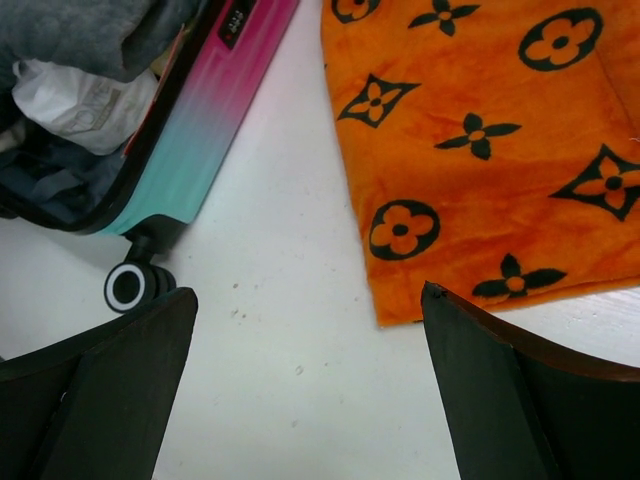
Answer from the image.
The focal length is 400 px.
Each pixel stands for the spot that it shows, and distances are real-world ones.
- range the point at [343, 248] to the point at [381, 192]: 68 mm
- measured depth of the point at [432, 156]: 315 mm
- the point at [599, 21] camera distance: 292 mm
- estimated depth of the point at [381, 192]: 329 mm
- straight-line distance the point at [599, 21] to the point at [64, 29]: 432 mm
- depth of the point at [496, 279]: 290 mm
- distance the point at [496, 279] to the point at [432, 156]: 107 mm
